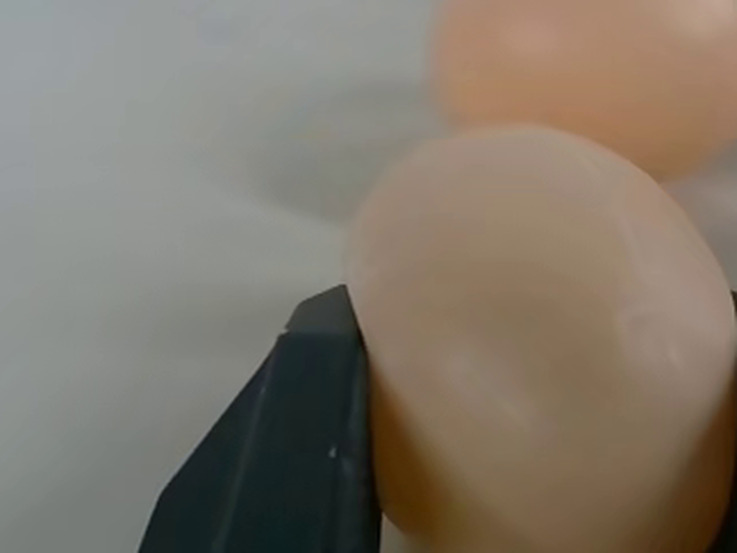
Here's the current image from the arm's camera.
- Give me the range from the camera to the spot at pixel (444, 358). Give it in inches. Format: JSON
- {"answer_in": 3.0}
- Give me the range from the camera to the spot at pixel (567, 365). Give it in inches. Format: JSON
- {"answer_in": 2.8}
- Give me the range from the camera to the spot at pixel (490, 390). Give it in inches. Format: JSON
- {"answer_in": 2.9}
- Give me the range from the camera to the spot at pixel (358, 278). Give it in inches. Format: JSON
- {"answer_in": 3.3}
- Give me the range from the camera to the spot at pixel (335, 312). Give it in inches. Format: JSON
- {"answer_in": 3.4}
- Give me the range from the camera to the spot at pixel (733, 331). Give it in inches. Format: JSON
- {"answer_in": 3.0}
